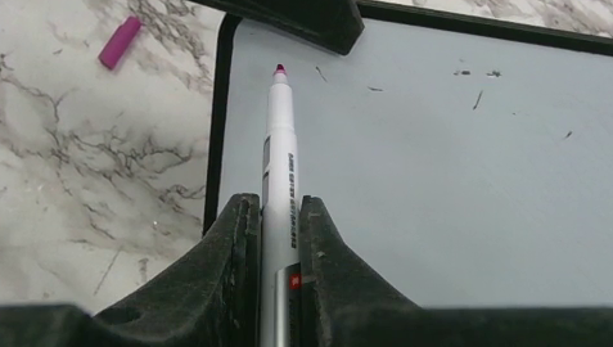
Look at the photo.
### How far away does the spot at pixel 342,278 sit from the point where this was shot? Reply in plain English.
It's roughly 0.09 m from the lens.

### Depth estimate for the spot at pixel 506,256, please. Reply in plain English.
The camera is 0.26 m from the spot at pixel 506,256.

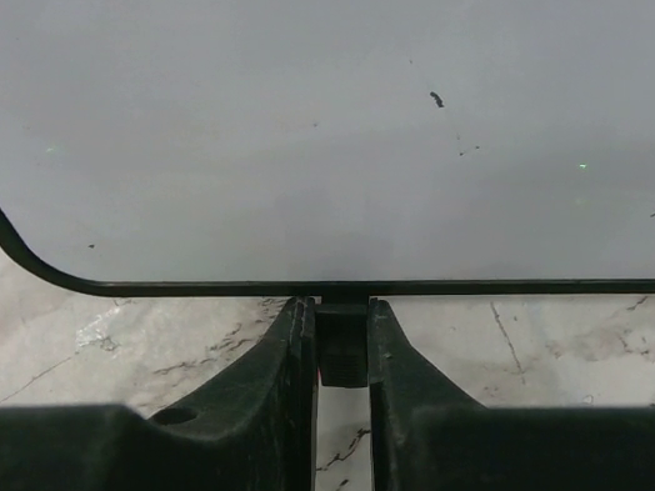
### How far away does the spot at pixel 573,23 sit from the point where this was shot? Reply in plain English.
It's roughly 0.08 m from the lens.

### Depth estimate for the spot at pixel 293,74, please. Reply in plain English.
The camera is 0.09 m from the spot at pixel 293,74.

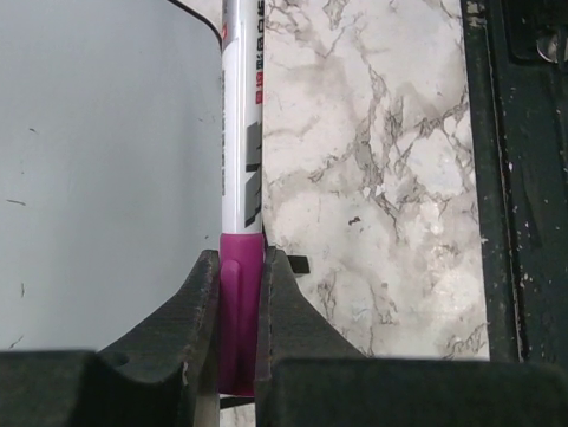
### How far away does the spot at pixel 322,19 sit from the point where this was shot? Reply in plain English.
It's roughly 0.46 m from the lens.

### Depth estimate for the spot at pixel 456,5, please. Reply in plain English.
The camera is 0.46 m from the spot at pixel 456,5.

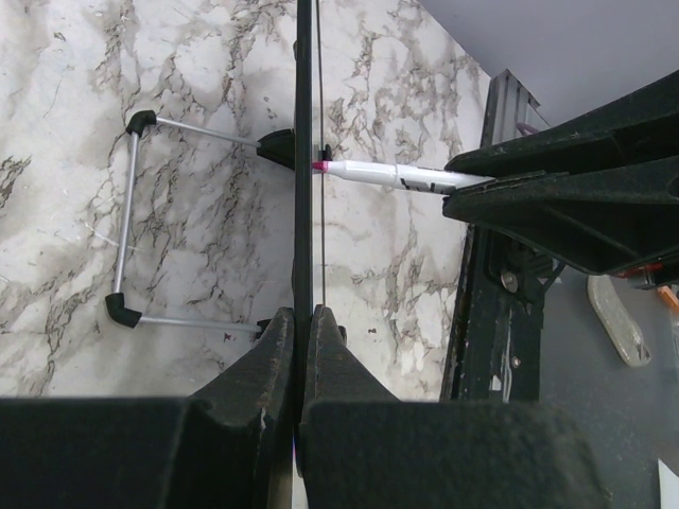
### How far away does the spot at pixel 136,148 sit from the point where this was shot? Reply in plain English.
It's roughly 0.32 m from the lens.

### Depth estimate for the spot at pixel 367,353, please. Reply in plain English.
The camera is 0.39 m from the spot at pixel 367,353.

